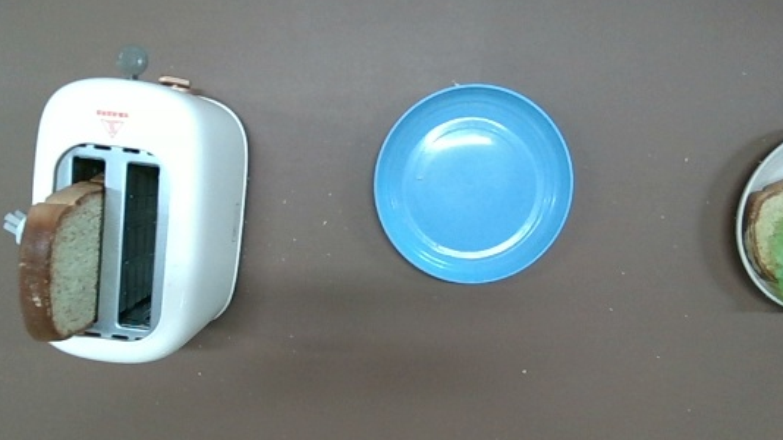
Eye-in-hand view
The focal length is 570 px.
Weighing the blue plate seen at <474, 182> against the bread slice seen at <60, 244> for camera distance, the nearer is the bread slice.
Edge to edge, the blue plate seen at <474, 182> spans 198 mm.
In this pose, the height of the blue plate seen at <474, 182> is 22 mm.
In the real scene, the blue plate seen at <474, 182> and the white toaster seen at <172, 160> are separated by 299 mm, point to point.
